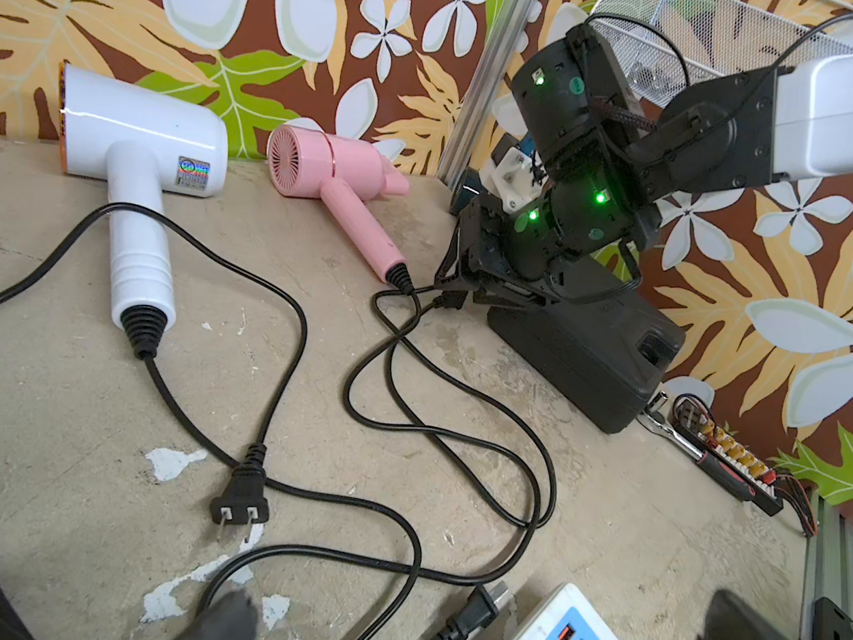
**Which way should the gripper move sideways to bump into the small black plug at pixel <237, 507>, left or right, from the camera's view?
1: left 2: right**
1

**Could the gripper sweep through the whole right half of the photo and hit the small black plug at pixel <237, 507>?
1: no 2: yes**
1

**After exchanging the two side halves of this picture, would the left half contain the part of the black case at pixel <601, 347>?
1: yes 2: no**
1

